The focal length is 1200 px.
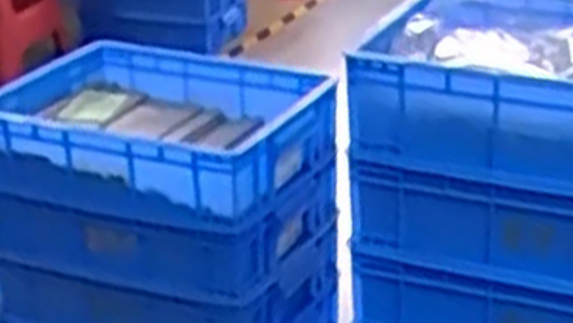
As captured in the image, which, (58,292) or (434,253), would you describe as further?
(58,292)

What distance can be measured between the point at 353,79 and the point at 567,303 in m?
0.29

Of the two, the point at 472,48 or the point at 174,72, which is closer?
the point at 472,48

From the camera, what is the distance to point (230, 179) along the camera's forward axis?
4.771ft

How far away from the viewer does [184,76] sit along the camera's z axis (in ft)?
5.66

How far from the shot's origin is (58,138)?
1.53m

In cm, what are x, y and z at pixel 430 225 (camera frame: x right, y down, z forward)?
(14.0, 6.3, 116.7)

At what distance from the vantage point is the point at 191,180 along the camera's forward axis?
4.798 ft

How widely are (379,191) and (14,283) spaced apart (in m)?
0.65

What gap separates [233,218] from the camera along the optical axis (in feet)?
4.84

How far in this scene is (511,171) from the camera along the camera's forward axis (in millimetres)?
1110

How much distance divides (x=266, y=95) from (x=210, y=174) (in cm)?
28.2

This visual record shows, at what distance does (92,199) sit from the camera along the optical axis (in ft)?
5.07

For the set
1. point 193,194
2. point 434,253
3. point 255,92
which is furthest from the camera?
point 255,92

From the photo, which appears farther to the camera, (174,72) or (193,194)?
(174,72)

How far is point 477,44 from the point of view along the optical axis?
4.069 ft

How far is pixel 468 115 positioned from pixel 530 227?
122 millimetres

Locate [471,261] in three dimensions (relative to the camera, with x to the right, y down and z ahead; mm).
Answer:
(179, 98, 1163)

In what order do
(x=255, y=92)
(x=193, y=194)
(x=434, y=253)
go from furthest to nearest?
(x=255, y=92)
(x=193, y=194)
(x=434, y=253)

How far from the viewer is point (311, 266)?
5.442 ft

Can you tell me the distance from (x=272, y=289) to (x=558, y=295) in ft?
1.72

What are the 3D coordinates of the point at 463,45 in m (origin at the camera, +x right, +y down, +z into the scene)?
(0.184, -0.121, 1.241)

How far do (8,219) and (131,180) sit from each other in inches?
7.93
